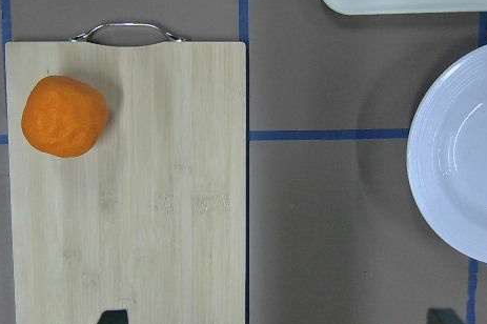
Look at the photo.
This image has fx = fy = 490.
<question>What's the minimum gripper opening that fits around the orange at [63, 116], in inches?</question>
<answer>2.8in.</answer>
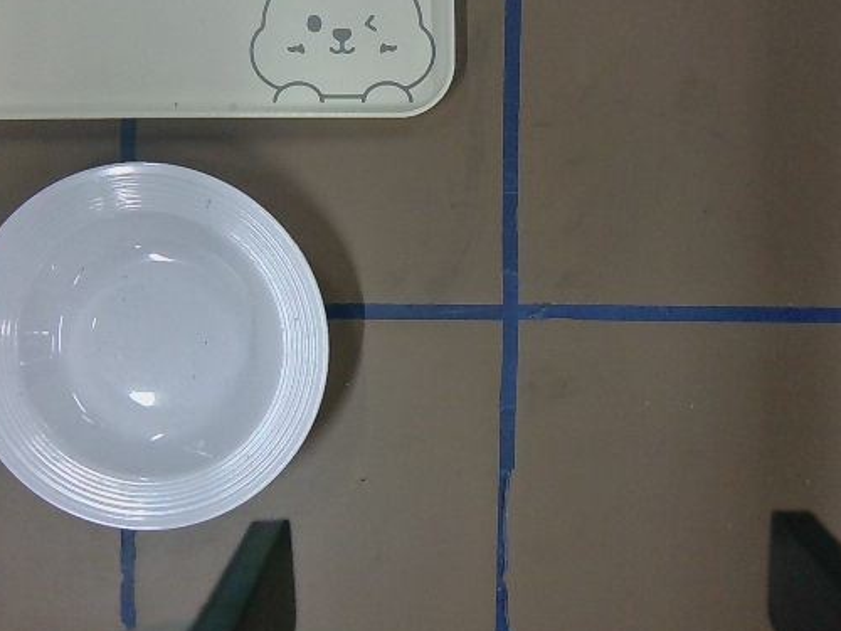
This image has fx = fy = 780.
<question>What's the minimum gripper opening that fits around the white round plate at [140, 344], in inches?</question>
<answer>8.8in.</answer>
